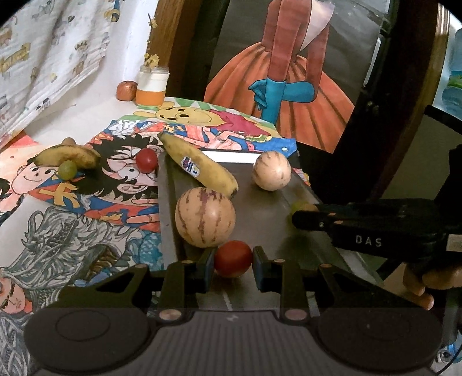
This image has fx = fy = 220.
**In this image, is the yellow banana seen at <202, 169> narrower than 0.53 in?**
No.

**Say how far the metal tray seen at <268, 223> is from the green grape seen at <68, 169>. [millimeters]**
252

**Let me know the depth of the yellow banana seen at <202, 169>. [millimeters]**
260

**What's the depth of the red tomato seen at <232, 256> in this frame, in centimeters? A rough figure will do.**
15

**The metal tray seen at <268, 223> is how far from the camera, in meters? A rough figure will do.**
0.24

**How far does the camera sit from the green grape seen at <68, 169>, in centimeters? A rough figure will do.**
20

